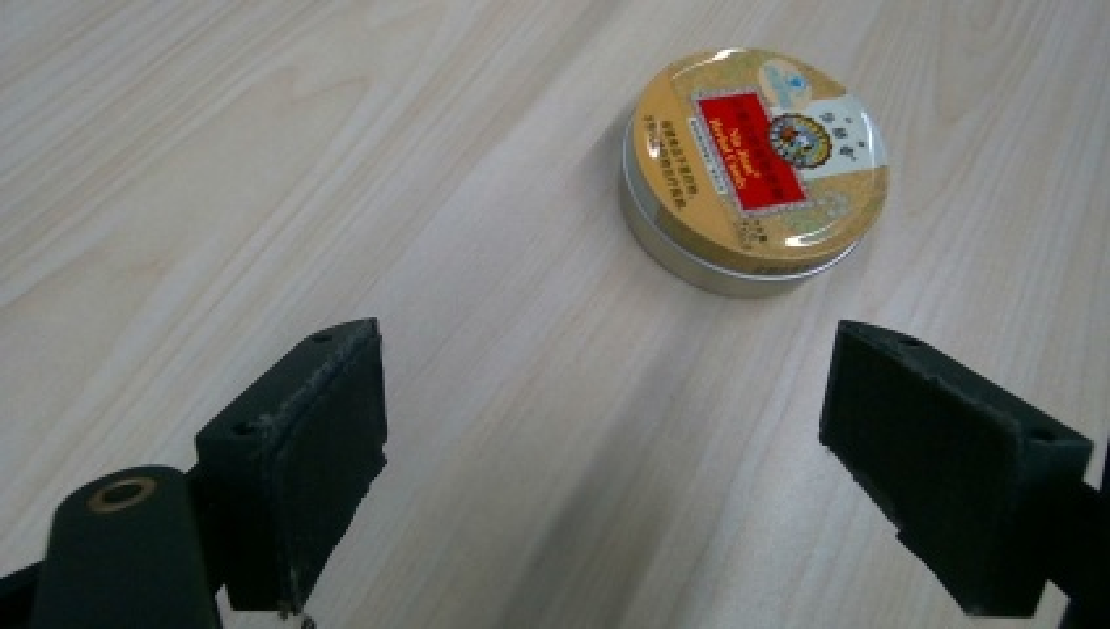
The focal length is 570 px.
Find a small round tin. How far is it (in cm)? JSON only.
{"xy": [752, 142], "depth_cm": 15.1}
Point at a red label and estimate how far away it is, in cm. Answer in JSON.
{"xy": [734, 114], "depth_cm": 15.5}
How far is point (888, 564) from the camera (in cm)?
13.7
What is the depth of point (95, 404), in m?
0.137
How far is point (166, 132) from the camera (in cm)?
16.7
